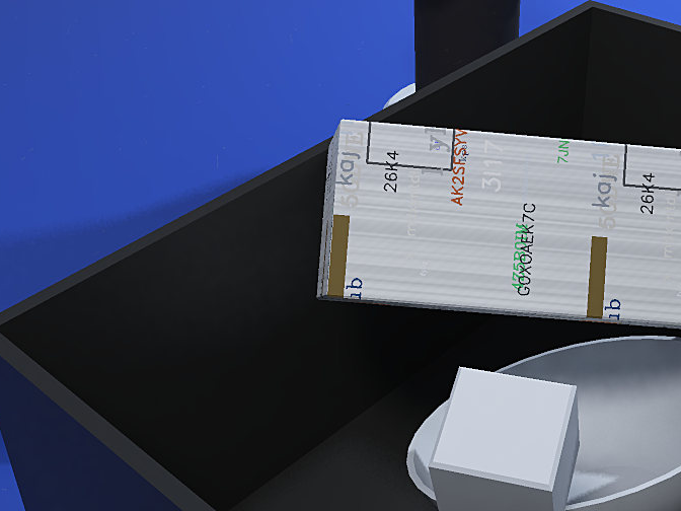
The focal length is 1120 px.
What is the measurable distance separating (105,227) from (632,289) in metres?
0.429

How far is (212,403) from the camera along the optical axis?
504mm

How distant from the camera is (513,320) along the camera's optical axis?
2.144ft

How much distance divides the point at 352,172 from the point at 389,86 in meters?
0.498

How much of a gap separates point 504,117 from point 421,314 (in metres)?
0.113

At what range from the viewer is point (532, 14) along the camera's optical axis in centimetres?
101.4

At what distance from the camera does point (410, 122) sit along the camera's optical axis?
52.9 cm

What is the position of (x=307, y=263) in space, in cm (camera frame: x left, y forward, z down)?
(1.5, 51.4, 0.3)

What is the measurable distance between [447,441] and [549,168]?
0.391ft

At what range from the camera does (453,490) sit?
385 millimetres

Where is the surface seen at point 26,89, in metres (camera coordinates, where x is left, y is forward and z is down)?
(0.268, 0.946, -0.141)

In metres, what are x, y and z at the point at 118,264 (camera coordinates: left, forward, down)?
(0.086, 0.431, 0.003)

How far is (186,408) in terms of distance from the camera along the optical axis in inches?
19.41

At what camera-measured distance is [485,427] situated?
0.382m

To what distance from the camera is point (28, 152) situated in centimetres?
85.6

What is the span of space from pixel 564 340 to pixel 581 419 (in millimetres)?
119

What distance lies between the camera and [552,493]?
1.200 feet
